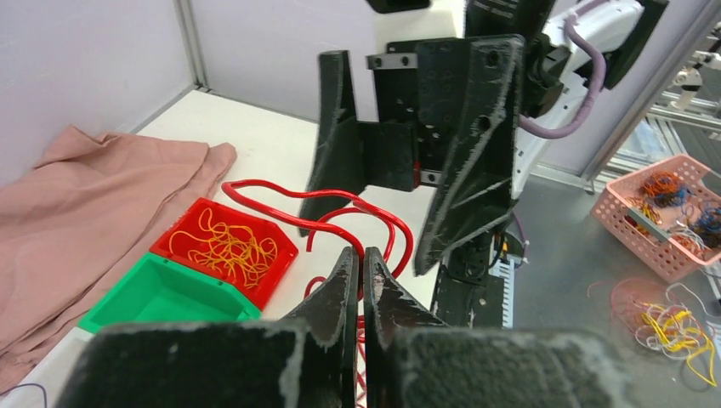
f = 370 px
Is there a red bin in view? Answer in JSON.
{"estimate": true}
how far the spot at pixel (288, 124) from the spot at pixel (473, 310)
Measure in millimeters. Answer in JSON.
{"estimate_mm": 589}
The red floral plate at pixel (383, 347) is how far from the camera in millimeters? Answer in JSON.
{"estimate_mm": null}
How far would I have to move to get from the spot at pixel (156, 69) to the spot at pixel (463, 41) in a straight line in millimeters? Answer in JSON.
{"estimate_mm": 874}
